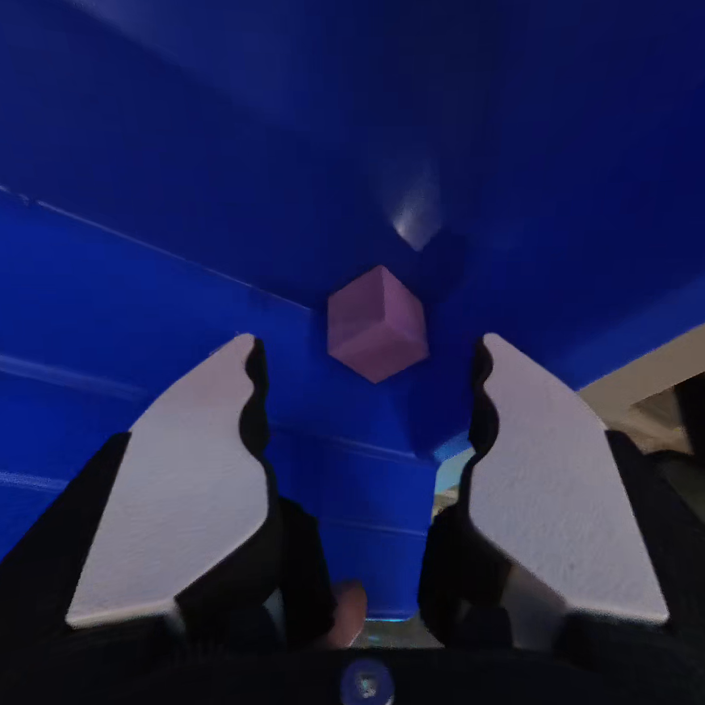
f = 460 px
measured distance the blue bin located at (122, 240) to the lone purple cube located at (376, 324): 82 millimeters.
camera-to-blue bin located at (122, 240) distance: 145 millimeters.
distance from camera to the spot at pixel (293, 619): 101 millimeters.
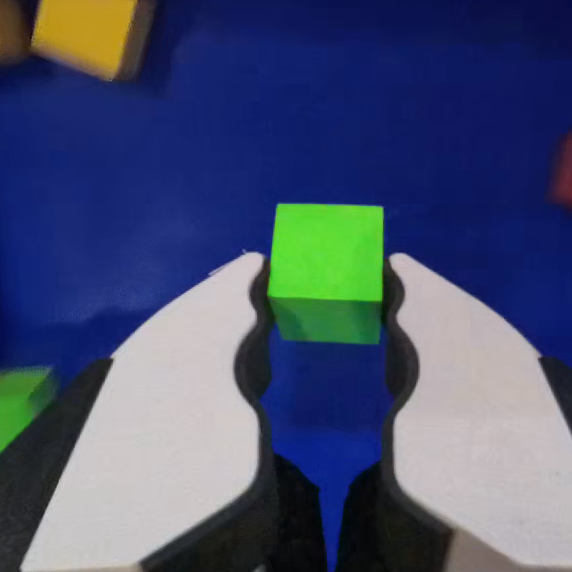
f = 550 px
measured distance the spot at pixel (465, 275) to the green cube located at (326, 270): 126 millimeters.
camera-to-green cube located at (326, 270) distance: 120 millimeters.
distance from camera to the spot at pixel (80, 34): 172 millimeters.
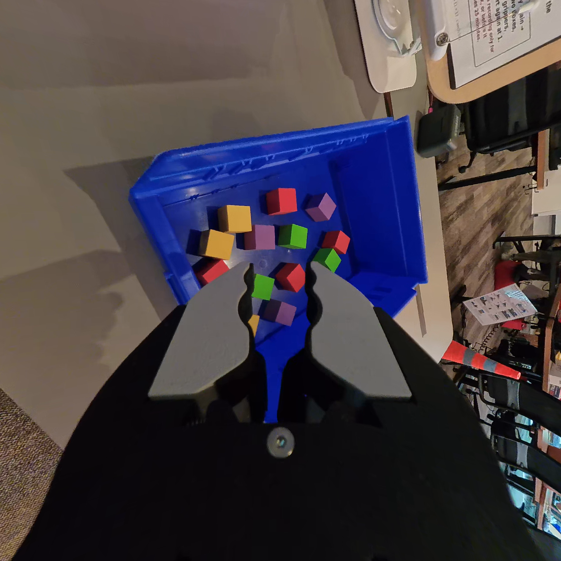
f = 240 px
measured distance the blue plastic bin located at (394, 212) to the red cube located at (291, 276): 172 millimeters.
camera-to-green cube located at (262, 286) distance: 256 millimeters.
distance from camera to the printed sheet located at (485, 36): 278 millimeters.
